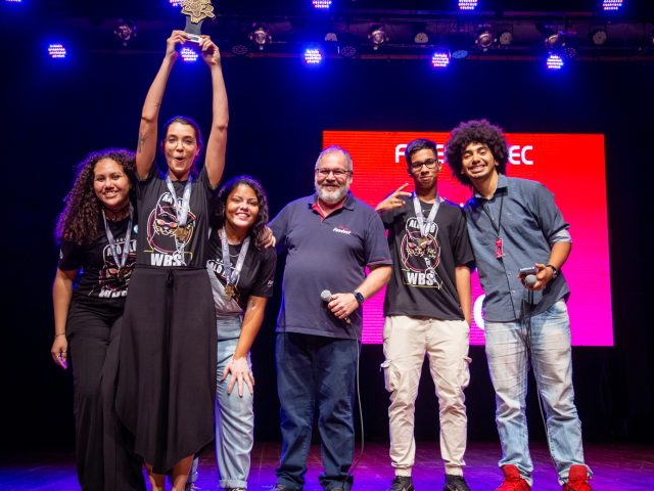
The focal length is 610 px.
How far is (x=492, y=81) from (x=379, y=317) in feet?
8.71

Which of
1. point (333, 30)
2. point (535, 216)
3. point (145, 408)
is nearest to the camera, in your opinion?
point (145, 408)

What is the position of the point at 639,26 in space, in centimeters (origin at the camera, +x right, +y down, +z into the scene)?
(284, -200, 561)

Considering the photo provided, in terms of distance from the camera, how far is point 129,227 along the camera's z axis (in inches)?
109

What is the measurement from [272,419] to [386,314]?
108 inches

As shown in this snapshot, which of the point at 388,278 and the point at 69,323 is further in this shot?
the point at 388,278

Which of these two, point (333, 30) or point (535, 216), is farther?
point (333, 30)

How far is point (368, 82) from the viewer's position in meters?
6.05

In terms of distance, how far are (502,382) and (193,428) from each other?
4.99 feet

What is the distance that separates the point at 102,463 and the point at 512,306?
202cm

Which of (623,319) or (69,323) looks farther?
(623,319)

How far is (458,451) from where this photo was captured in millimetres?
3147

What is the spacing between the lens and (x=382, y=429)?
573 centimetres

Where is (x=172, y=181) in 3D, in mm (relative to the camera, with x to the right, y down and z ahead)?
(-692, -285, 2703)

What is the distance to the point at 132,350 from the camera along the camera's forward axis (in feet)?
8.25

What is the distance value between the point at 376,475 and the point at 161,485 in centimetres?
171

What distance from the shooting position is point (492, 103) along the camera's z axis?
608 centimetres

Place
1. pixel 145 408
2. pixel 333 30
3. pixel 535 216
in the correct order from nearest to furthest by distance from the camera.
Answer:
pixel 145 408, pixel 535 216, pixel 333 30

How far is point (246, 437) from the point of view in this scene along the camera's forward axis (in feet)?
9.10

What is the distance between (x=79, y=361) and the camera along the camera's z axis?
2588 millimetres

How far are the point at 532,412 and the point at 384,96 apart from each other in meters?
3.36

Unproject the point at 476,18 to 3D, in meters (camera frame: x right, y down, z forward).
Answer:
(1.32, -2.00, 5.41)

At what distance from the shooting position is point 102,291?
107 inches
